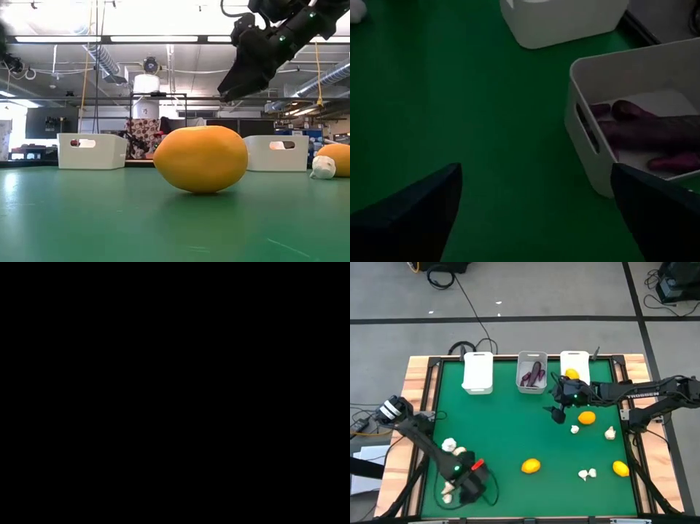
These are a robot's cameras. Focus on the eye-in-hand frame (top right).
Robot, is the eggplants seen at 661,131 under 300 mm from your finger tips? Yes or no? Yes.
